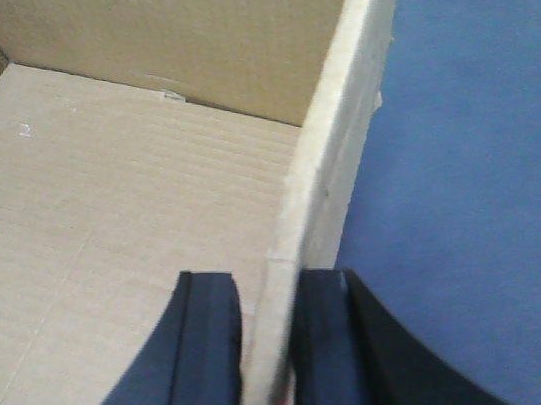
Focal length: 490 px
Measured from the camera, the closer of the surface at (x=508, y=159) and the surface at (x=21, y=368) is the surface at (x=21, y=368).
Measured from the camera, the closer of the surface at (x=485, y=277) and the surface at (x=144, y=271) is the surface at (x=144, y=271).
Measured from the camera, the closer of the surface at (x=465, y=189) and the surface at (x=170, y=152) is the surface at (x=170, y=152).
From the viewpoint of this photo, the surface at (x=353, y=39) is 10.5 cm away.
